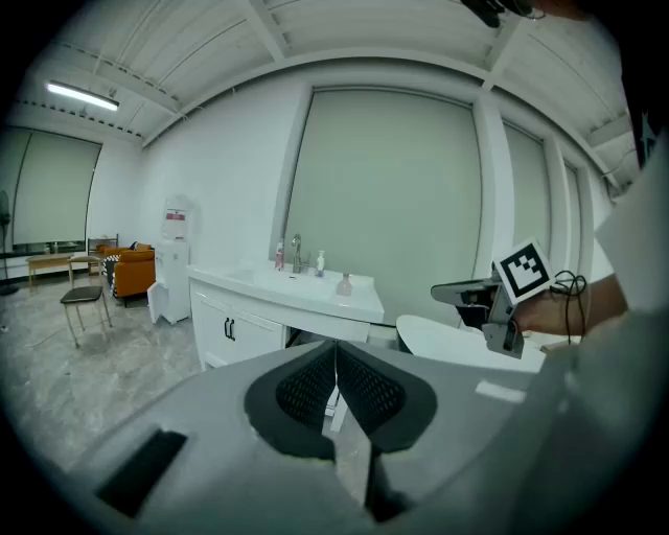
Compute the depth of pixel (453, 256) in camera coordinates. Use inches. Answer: Looks like 40.7 inches.
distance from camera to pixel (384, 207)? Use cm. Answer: Maybe 110.4 centimetres.
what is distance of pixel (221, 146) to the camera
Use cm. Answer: 116.6 centimetres.
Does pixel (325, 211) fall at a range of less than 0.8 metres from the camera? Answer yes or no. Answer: No.
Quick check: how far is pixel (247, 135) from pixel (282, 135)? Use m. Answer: It comes to 0.420 metres.
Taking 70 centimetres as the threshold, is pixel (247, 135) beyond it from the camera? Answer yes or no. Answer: Yes.
